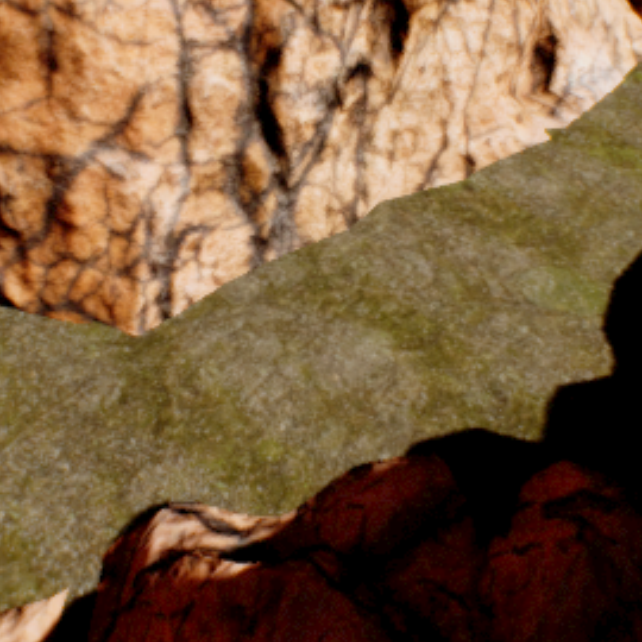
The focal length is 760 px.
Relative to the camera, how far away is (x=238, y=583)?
26.4 ft

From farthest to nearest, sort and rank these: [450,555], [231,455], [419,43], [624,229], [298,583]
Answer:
[624,229] → [419,43] → [231,455] → [450,555] → [298,583]

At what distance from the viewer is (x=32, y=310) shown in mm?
11715

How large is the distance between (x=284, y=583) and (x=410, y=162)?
24.9ft

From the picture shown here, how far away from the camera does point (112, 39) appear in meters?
10.2

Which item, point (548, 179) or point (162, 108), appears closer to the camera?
point (162, 108)

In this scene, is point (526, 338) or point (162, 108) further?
point (526, 338)

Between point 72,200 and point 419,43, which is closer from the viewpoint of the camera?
point 72,200

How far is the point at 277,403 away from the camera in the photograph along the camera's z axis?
10673mm

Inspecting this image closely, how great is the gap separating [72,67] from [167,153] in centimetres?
172

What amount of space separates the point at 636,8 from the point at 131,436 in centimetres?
1459

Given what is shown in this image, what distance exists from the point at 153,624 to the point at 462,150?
9057 mm

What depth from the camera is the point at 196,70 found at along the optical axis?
10.6 meters

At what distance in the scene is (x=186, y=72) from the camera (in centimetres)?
1057

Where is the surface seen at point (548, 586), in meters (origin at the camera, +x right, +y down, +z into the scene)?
(2.41, 2.75, 8.38)

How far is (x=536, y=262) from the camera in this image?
12314 mm

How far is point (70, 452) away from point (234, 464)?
2.17 meters

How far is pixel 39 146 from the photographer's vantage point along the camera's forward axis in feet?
35.1

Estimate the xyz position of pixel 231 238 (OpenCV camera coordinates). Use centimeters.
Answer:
(-139, -134, 1184)

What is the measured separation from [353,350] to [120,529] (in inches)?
155

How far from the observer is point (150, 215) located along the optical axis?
35.9ft

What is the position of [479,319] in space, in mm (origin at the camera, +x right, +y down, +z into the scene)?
(2414, -78, 11609)

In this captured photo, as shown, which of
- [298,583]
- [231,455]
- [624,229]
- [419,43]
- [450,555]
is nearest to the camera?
[298,583]
